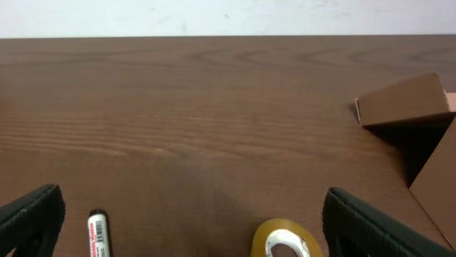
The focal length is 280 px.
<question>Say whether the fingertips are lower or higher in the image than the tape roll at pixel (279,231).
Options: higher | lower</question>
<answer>higher</answer>
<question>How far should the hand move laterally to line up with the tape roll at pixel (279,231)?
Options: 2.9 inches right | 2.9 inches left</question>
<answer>2.9 inches right</answer>
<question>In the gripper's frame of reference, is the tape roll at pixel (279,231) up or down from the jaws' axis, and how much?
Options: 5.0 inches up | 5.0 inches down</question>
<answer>5.0 inches down</answer>
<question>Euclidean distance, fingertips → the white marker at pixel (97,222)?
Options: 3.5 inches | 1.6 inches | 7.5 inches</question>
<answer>7.5 inches</answer>
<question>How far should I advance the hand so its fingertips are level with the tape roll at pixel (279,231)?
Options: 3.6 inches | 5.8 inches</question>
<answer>3.6 inches</answer>
